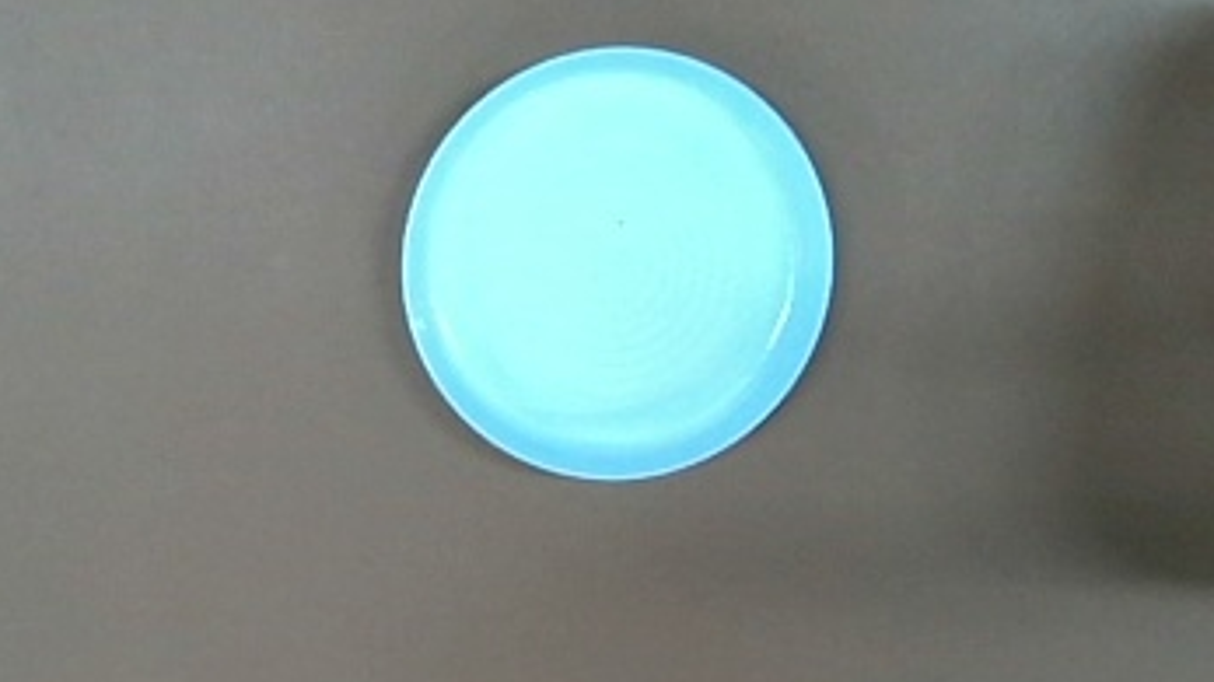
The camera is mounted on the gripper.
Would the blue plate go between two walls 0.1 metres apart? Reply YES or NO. NO
